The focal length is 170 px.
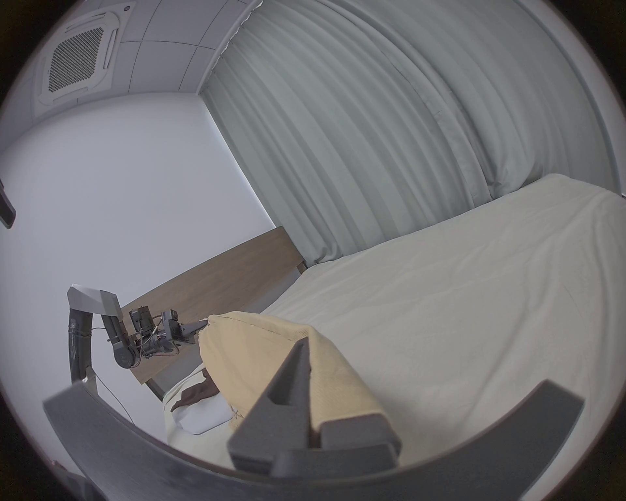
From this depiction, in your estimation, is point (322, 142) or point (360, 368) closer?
point (360, 368)

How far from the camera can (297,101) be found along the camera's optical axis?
3.253ft

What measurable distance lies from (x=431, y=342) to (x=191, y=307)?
3.687 ft

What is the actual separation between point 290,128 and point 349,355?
1444 millimetres

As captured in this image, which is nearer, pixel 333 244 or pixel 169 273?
pixel 169 273

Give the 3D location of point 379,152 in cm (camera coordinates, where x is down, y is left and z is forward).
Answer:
(-60.3, -41.4, 90.6)

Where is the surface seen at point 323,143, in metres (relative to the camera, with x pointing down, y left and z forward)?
(-0.739, -0.077, 1.051)

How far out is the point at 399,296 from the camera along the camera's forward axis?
1.637 feet

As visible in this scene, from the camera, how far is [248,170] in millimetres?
1434

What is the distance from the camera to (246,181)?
1.52 meters

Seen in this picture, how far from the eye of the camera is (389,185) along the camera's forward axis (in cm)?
96.5

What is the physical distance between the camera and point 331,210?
127.4cm

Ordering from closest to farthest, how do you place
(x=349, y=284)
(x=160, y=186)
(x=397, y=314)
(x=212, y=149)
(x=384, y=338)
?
(x=384, y=338) < (x=397, y=314) < (x=349, y=284) < (x=160, y=186) < (x=212, y=149)

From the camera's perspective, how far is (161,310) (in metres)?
0.72

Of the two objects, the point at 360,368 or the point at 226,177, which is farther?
the point at 226,177

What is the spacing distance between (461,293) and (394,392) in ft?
0.99

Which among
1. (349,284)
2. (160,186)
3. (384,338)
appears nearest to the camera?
(384,338)

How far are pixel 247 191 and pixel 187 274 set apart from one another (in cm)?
93.8

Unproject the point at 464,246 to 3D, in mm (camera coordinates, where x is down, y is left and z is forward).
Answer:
(-15, -570, 502)

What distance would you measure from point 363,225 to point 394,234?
0.22 meters

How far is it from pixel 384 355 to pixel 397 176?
0.97 m

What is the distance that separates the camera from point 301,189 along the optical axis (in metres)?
1.32

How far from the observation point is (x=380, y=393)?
0.766 ft
